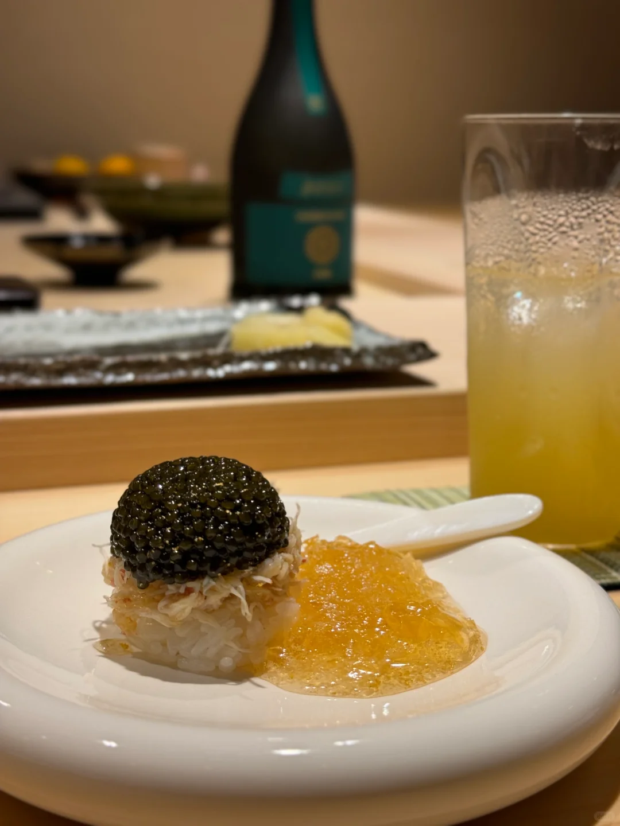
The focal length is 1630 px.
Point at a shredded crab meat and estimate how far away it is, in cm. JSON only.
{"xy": [212, 602], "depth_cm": 48.4}
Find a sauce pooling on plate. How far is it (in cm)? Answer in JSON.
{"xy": [368, 625], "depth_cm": 50.2}
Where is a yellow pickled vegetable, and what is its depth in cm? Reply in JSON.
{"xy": [292, 330], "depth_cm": 78.5}
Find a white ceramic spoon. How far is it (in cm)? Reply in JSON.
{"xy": [453, 525], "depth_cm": 55.0}
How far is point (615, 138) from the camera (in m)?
0.57
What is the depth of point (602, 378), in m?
0.59
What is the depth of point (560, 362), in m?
0.59
